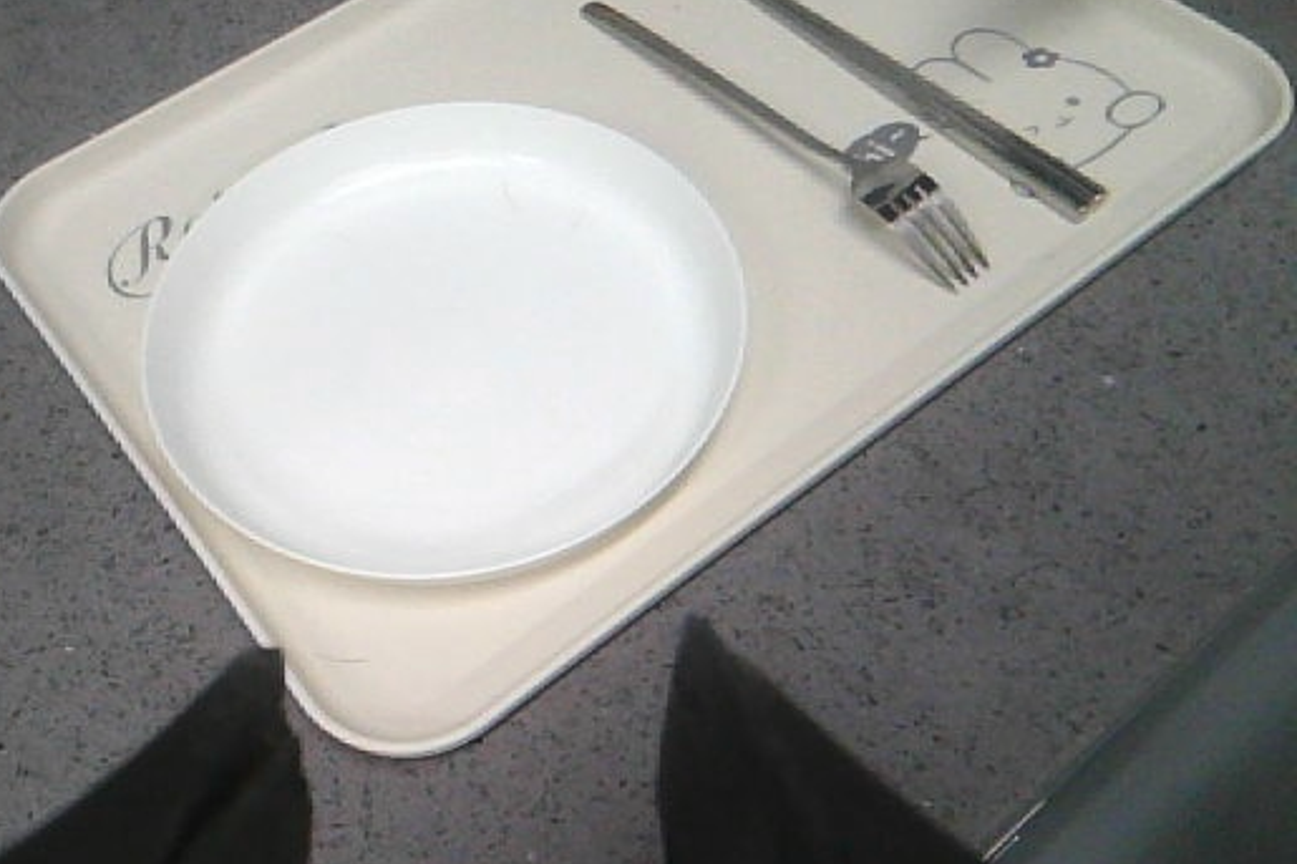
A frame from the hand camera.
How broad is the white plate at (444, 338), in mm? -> Around 182 mm across.
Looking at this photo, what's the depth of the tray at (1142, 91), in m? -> Roughly 0.420 m from the viewpoint.
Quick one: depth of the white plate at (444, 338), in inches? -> 15.3 in.
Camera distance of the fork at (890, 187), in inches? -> Its depth is about 15.3 in.
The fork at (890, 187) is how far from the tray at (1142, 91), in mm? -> It's about 107 mm.
